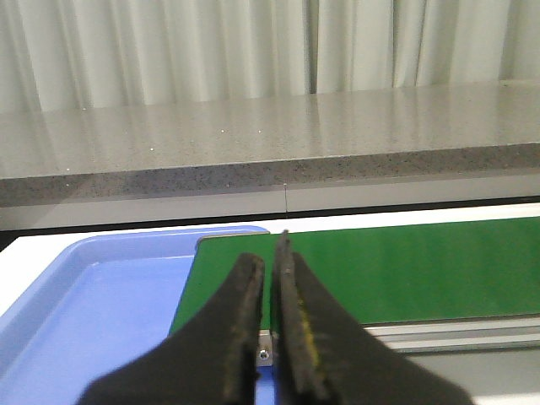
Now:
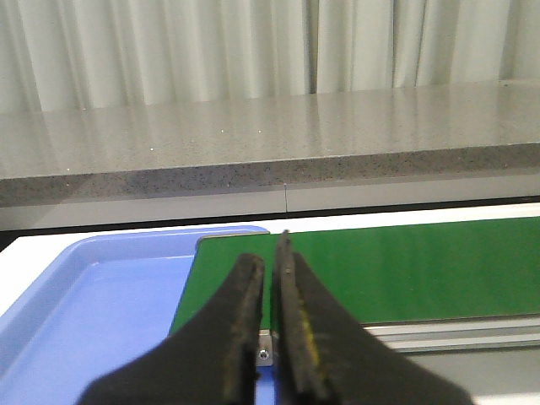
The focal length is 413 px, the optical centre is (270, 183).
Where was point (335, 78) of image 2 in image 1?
[335, 78]
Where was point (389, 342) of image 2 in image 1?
[389, 343]
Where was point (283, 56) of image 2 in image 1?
[283, 56]
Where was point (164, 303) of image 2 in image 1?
[164, 303]
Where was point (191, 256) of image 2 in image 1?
[191, 256]
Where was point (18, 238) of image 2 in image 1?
[18, 238]
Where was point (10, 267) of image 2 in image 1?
[10, 267]
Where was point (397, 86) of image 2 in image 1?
[397, 86]
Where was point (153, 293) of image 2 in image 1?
[153, 293]
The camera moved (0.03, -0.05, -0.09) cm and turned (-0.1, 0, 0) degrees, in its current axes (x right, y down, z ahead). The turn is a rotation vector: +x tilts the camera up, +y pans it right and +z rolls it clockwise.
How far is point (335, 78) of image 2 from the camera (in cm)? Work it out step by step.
Same point in image 1: (335, 78)
Lens distortion: small
Corrected for the turn = (335, 78) rotated by (0.1, 0, 0) degrees = (335, 77)
Disparity in y = 77 − 78 = -1 px, too small to triangulate
Depth by eye ≈ 114.3 cm
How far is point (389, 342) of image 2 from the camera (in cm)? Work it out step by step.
Same point in image 1: (389, 343)
Lens distortion: small
Corrected for the turn = (389, 343) rotated by (0.1, 0, 0) degrees = (389, 342)
Disparity in x = 389 − 389 = 0 px, too small to triangulate
Depth by eye ≈ 30.7 cm
